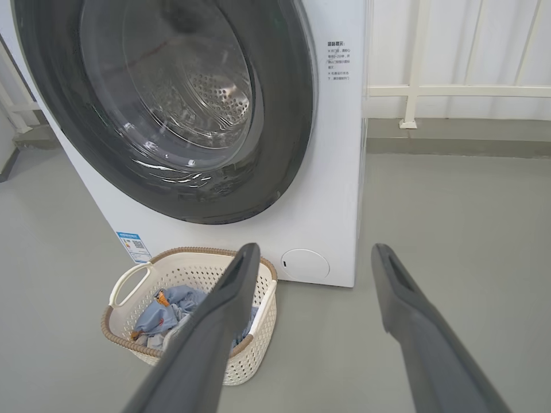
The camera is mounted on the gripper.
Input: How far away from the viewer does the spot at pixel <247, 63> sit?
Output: 36.8 cm
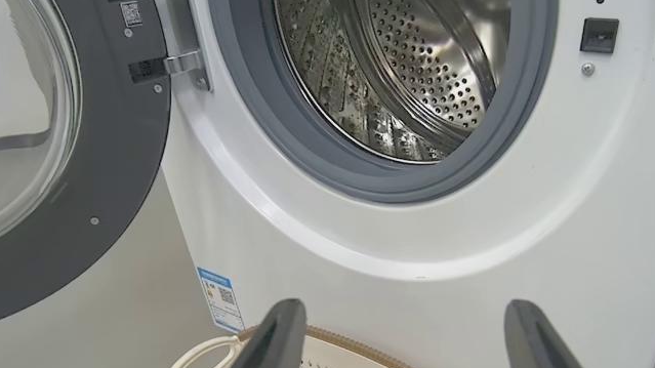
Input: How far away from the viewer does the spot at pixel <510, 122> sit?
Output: 37.3 cm
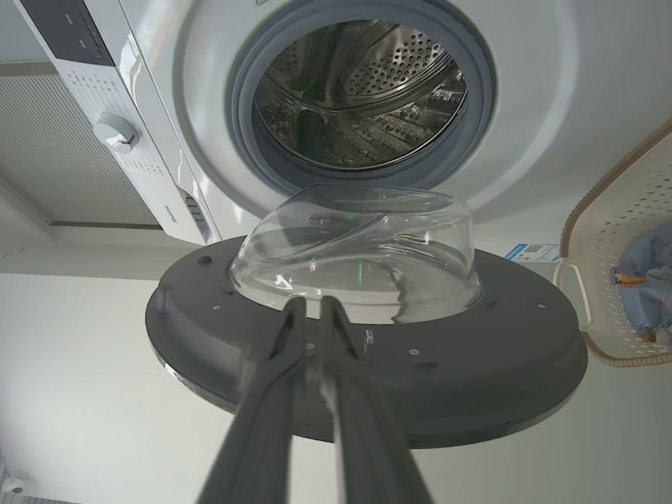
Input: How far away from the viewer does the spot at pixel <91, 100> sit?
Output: 39.6 cm
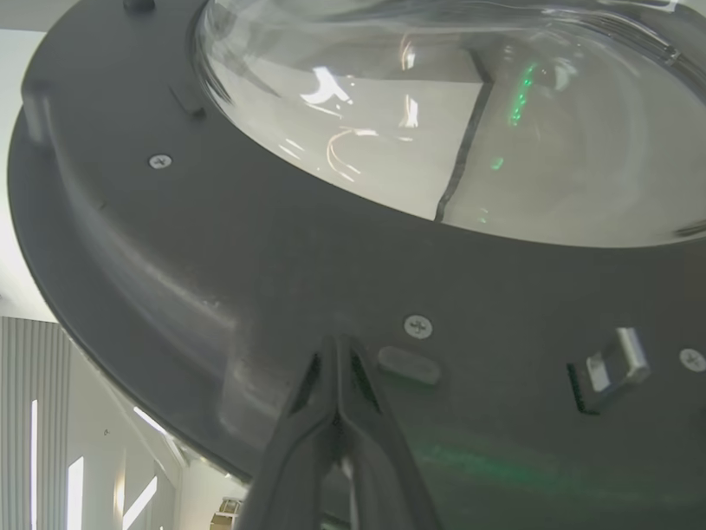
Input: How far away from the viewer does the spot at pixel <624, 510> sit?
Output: 10.7 cm
